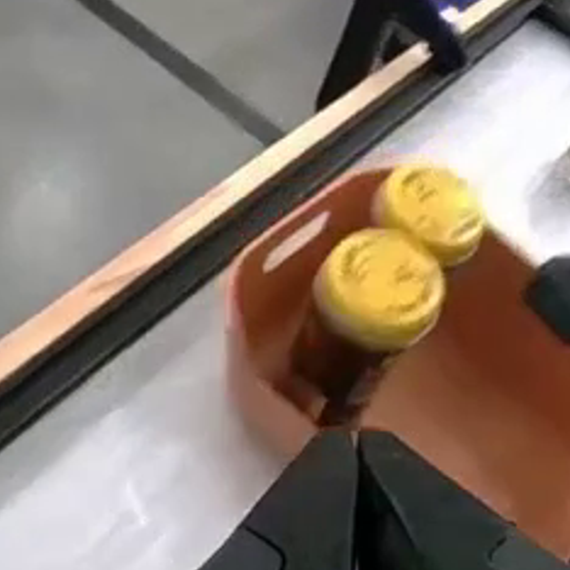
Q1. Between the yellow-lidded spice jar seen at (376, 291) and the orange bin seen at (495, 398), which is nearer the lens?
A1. the yellow-lidded spice jar

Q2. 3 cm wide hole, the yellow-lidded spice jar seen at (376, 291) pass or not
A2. nope

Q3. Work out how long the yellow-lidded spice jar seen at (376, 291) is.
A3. It's 7.6 cm long.

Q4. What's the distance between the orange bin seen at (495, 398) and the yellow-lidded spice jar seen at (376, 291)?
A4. I'd say 15.0 cm.

